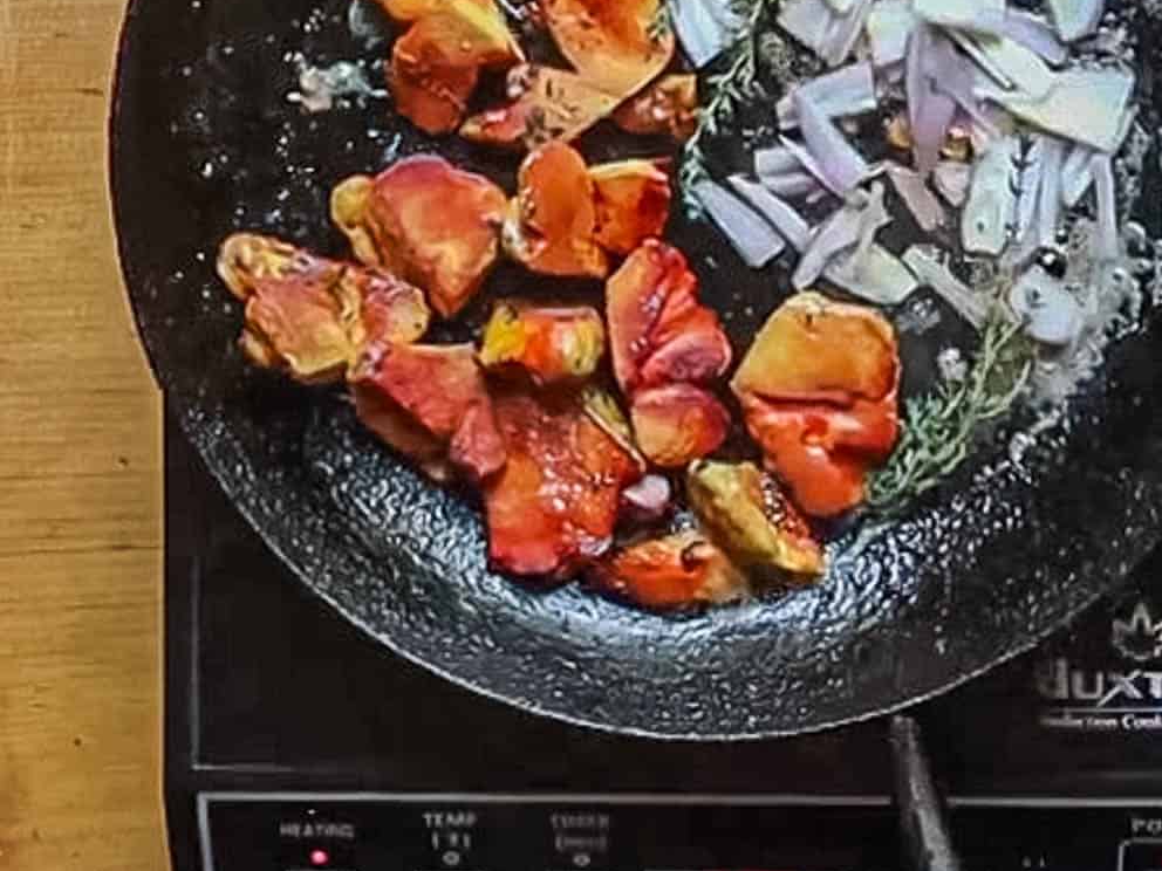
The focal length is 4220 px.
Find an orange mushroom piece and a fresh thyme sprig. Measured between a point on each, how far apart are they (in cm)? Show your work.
Orange mushroom piece: at (822, 398), depth ≈ 101.1 cm
Fresh thyme sprig: at (751, 11), depth ≈ 102.2 cm
Difference in the image plane ≈ 9.5 cm
Depth difference = 102.2 - 101.1 = 1.1 cm
Distance = sqrt(difference in the image plane^2 + depth difference^2) = sqrt(9.5^2 + 1.1^2) = 9.6 cm
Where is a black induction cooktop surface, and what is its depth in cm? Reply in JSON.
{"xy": [1006, 741], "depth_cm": 103.4}
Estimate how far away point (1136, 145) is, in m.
1.022
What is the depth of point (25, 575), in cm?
106.1
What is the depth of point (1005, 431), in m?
1.020
